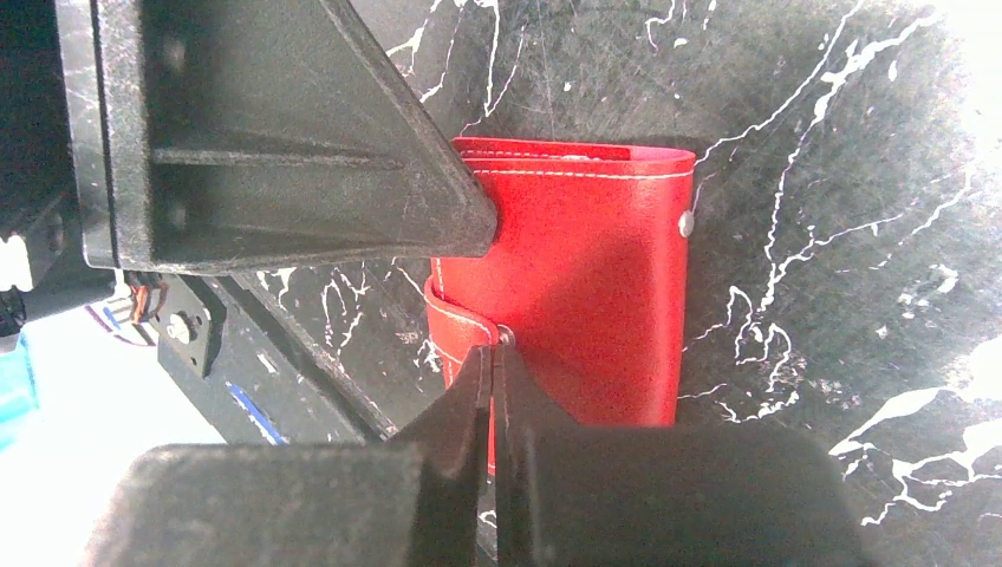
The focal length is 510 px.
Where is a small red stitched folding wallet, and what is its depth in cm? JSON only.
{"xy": [576, 280], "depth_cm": 13.7}
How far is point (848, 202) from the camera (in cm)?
10.8
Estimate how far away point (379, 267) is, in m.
0.198
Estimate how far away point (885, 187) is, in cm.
10.3
